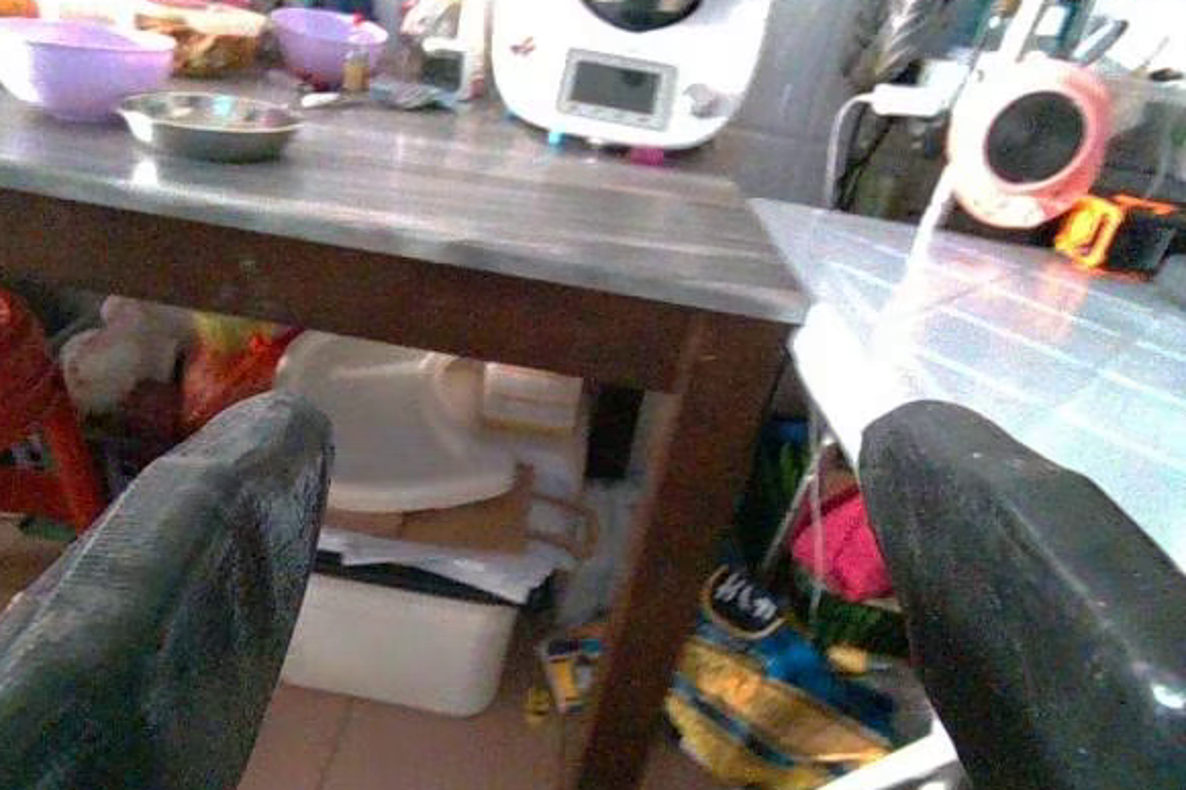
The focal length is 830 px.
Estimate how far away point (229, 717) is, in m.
0.072
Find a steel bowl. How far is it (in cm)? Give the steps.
Pixel: (176, 117)
Endpoints: (126, 119), (293, 133)
Span in pixels = sqrt((293 - 126)**2 + (133 - 119)**2) = 168 px
Actual span ~ 11.9 cm
Depth = focal length * actual span / span in pixels = 830 * 11.9 / 168 = 58.8 cm
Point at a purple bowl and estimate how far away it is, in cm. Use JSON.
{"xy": [54, 72], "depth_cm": 59.8}
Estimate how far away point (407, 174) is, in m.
0.646
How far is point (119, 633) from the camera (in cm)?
5.8
